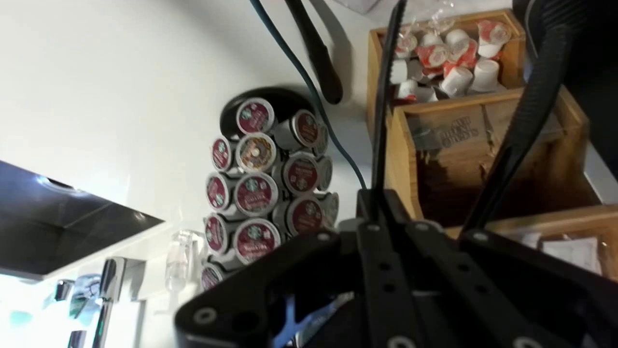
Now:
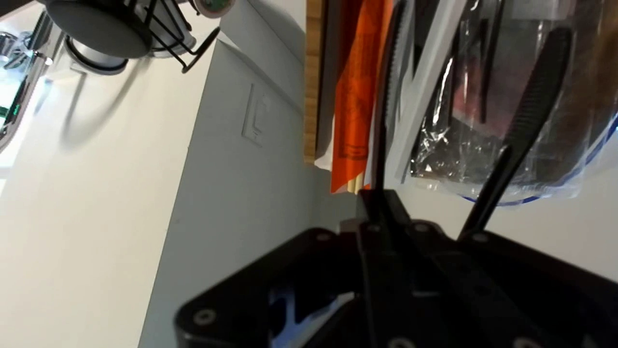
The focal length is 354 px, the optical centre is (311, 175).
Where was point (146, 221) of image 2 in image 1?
out of view
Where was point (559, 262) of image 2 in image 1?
on the gripper
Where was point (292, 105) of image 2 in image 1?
hidden
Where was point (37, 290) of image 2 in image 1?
out of view
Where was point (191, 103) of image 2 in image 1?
hidden
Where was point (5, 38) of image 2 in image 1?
[66, 285]
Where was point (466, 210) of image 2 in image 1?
hidden
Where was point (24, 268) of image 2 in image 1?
out of view
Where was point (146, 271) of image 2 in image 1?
out of view
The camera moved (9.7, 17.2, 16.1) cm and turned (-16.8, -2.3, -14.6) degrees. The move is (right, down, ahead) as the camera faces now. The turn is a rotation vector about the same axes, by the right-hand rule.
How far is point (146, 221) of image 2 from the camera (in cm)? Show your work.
Match in image 1: out of view, so can't triangulate
Depth by eye ≈ 58.1 cm
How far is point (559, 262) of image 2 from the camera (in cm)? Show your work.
Match in image 1: it moves with the camera, so can't triangulate
Depth by eye ≈ 10.7 cm
